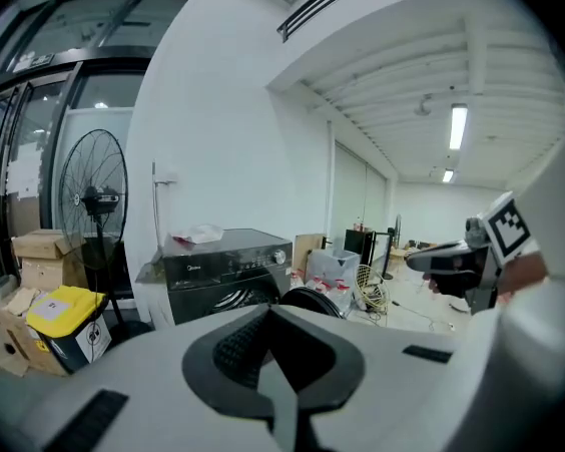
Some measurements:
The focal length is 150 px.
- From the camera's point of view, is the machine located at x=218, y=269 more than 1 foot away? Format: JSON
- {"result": true}
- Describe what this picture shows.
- A wide-angle view over a pale surface into a white-walled indoor space, with a dark front-loading appliance, a standing fan, boxes and a second gripper-like device on the right.
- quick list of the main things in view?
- dark front-loading appliance, standing fan, cardboard boxes, yellow-lidded bin, gripper jaws, square black-and-white marker, ceiling lights
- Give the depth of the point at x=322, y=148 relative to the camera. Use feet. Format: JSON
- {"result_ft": 6.8}
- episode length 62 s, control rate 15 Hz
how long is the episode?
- 62 s
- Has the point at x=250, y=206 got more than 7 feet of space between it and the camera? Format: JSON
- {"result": false}
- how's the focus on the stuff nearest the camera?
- a bit soft and blurry
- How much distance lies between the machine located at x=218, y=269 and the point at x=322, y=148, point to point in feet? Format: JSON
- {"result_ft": 7.1}
